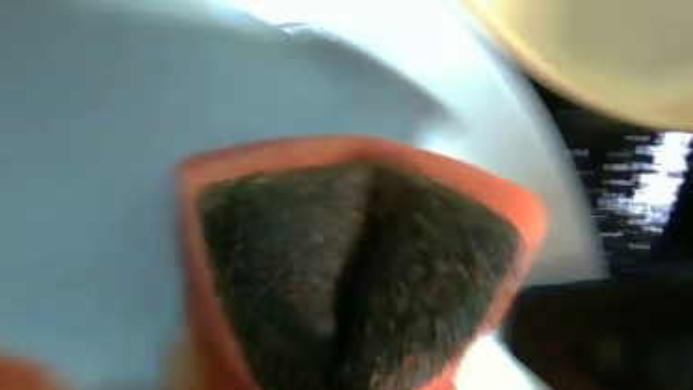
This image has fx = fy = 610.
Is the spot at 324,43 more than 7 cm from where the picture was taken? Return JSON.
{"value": true}
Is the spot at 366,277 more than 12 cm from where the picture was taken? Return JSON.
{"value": false}
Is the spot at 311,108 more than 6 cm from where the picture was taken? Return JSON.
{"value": true}
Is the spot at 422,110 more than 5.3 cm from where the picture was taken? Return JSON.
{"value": true}
